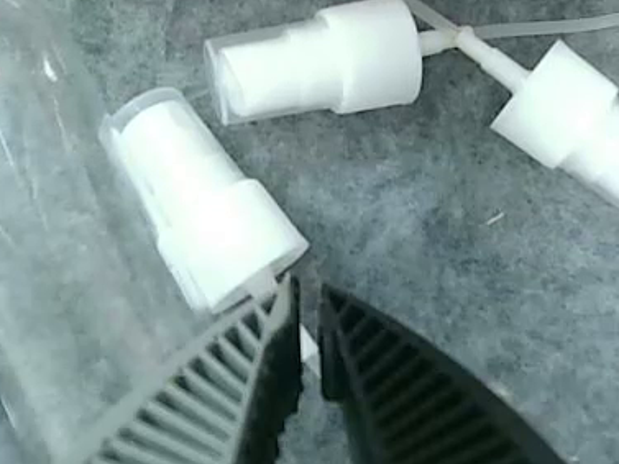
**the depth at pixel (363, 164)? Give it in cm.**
Close to 14.9 centimeters.

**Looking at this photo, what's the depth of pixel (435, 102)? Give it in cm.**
Roughly 15.1 centimeters.

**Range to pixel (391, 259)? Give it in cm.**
Around 14.6 centimeters.

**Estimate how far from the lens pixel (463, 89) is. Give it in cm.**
Somewhere near 15.2 centimeters.

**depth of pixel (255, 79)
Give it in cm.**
Close to 14.4 centimeters.

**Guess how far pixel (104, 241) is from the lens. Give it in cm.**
It's roughly 14.5 centimeters from the lens.

